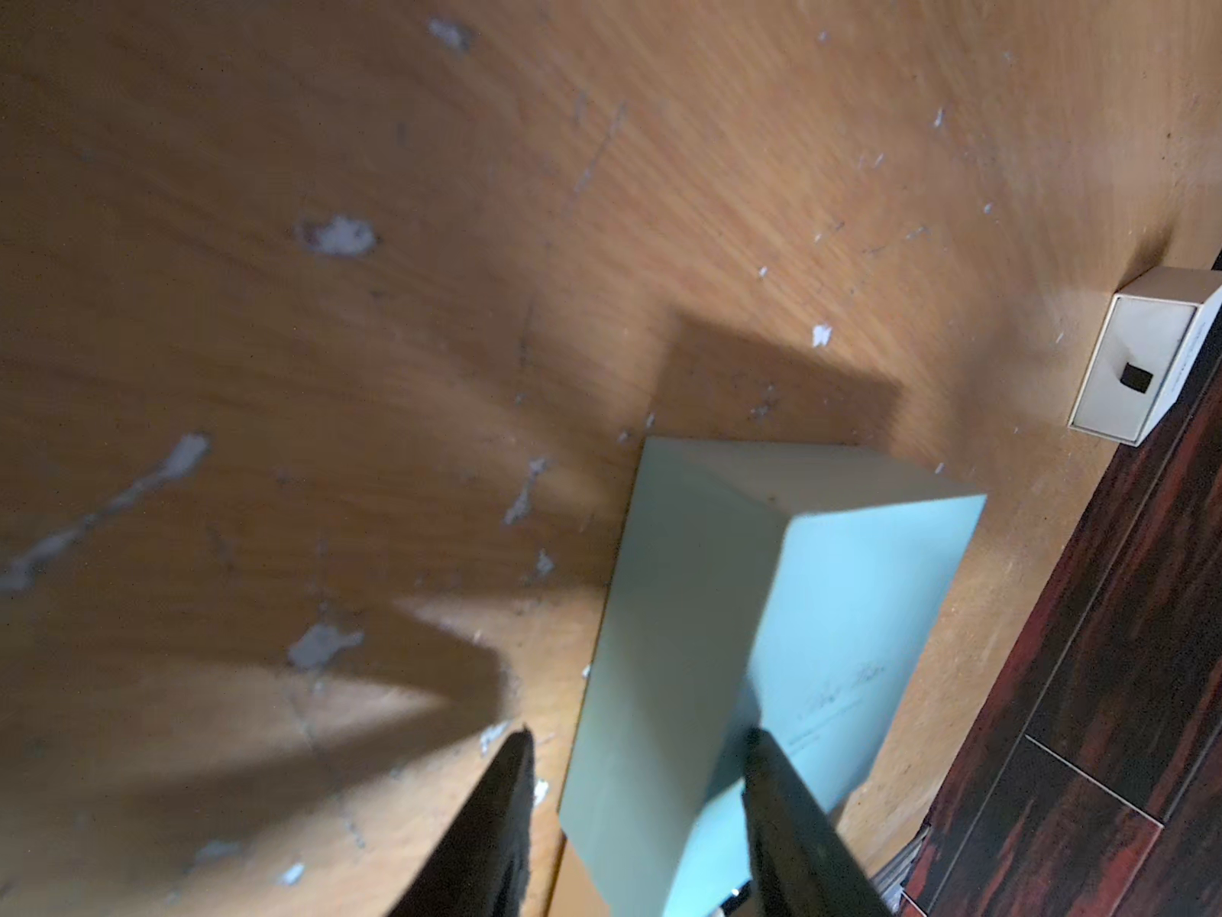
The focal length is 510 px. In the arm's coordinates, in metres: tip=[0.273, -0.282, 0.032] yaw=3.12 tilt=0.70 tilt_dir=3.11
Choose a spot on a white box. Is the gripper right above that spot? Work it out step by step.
White box: at (1162, 310)
Going straight down, the gripper lands at: (560, 679)
Offset right in the image ≈ 0.373 m
Offset up in the image ≈ 0.028 m
Image right, in the arm's axes = (cos(yaw), sin(yaw)) = (cos(3.12), sin(3.12)) = (-1.000, 0.022)
Image up, in the arm's axes = (-sin(yaw), cos(yaw)) = (-0.022, -1.000)
Move = offset right * image right + offset up * image up = 0.373 * (-1.000, 0.022) + 0.028 * (-0.022, -1.000) = (-0.374, -0.020) m
Goal = tip + move = (0.273, -0.282) + (-0.374, -0.020) = (-0.101, -0.302) m
Distance to move = sqrt((-0.374)^2 + (-0.020)^2) = 0.375 m
Lined up (within 0.02 m)? 0.375 >= 0.02, so no
